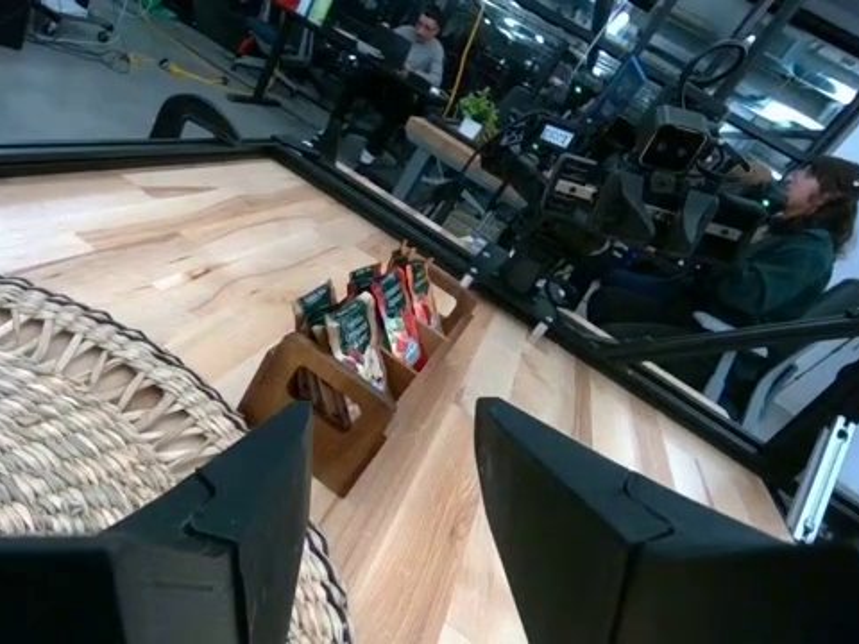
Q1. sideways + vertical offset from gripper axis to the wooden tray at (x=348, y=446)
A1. 0.4 in left and 4.3 in down

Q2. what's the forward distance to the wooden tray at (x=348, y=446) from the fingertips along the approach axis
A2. 6.8 in

